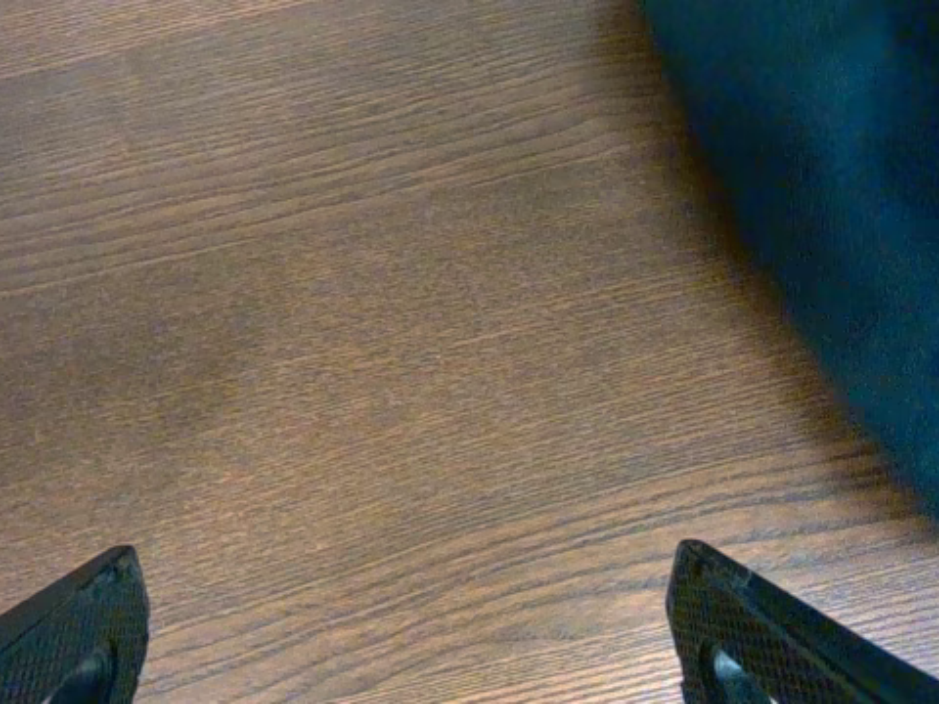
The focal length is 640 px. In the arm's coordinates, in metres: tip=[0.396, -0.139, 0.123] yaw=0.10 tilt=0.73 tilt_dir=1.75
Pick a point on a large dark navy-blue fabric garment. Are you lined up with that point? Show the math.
Large dark navy-blue fabric garment: at (861, 100)
Spot straight below the gripper: (434, 552)
Offset right in the image ≈ 0.166 m
Offset up in the image ≈ 0.169 m
Image right, in the arm's axes = (cos(yaw), sin(yaw)) = (cos(0.10), sin(0.10)) = (0.995, 0.100)
Image up, in the arm's axes = (-sin(yaw), cos(yaw)) = (-0.100, 0.995)
Move = offset right × image right + offset up × image up = 0.166 × (0.995, 0.100) + 0.169 × (-0.100, 0.995) = (0.148, 0.185) m
Target = tip + move = (0.396, -0.139) + (0.148, 0.185) = (0.544, 0.046) m
Distance to move = √(0.148² + 0.185²) = 0.237 m
Lined up (within 0.02 m)? 0.237 ≥ 0.02, so no
